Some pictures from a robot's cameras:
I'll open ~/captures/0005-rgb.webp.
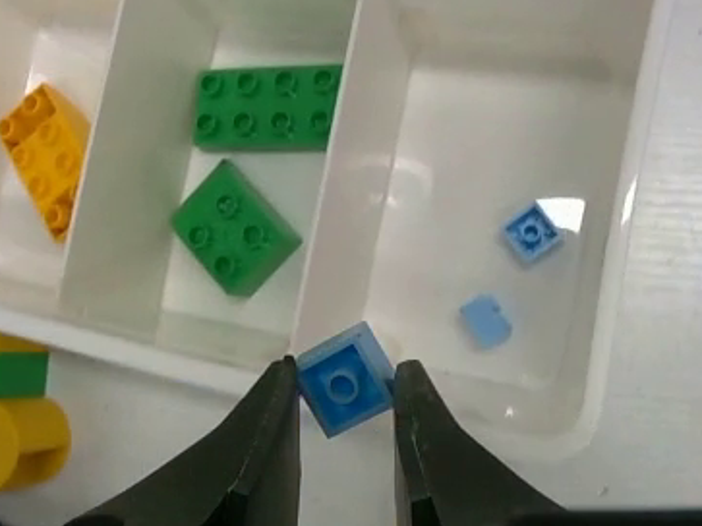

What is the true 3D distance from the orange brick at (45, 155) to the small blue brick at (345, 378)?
~22.6 centimeters
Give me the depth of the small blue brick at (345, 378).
~14.6 centimeters
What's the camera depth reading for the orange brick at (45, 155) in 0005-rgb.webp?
~32.2 centimeters
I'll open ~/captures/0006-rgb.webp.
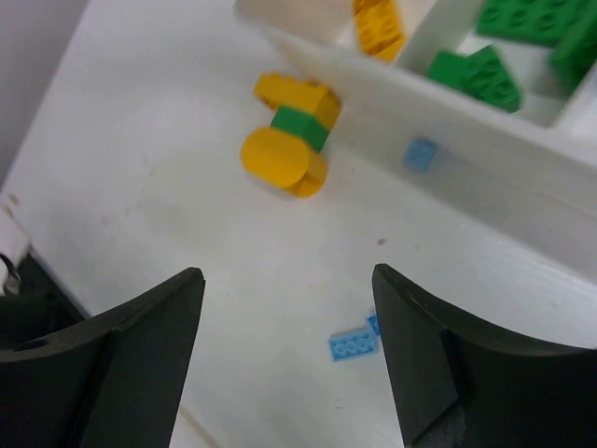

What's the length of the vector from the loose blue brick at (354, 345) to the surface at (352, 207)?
~9.6 centimeters
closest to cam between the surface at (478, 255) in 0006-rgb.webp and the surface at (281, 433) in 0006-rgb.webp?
the surface at (478, 255) in 0006-rgb.webp
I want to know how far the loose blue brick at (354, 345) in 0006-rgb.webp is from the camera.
~24.6 centimeters
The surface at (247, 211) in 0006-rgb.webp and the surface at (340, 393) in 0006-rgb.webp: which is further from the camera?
the surface at (247, 211) in 0006-rgb.webp
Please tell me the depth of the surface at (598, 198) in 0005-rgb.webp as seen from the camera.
~26.8 centimeters
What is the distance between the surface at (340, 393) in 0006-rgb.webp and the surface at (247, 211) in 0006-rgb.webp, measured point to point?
~15.8 centimeters
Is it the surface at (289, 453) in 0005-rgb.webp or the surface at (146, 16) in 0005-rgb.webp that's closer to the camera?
the surface at (289, 453) in 0005-rgb.webp
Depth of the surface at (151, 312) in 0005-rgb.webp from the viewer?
~30.9 centimeters
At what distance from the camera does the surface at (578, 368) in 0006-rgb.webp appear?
~4.3 centimeters
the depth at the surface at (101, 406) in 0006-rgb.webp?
~7.5 centimeters
